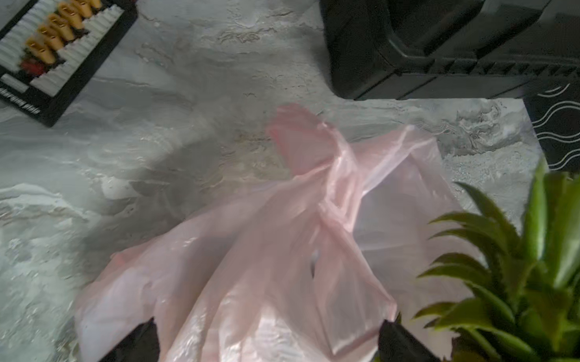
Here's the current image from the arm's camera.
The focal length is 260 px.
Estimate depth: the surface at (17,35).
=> Approximately 21.8 cm
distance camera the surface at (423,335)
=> Approximately 24.6 cm
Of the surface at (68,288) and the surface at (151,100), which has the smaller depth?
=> The surface at (68,288)
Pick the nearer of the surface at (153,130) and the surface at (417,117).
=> The surface at (153,130)
